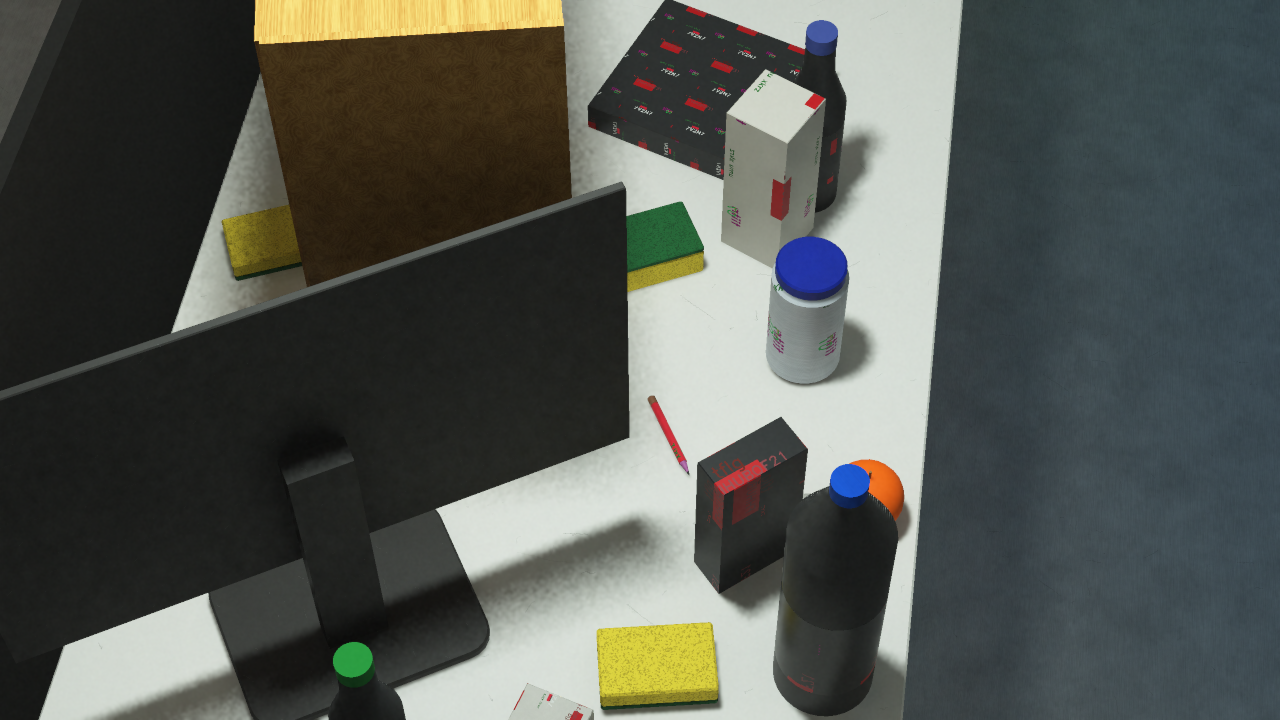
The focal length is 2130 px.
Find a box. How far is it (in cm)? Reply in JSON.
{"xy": [686, 84], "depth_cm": 222.6}
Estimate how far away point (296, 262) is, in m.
2.12
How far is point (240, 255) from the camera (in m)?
2.11
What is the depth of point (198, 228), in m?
2.61
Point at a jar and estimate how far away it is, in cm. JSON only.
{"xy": [807, 309], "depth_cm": 194.2}
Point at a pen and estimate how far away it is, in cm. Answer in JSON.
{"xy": [668, 433], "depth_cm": 200.3}
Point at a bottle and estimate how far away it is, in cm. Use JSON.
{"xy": [833, 595], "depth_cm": 167.0}
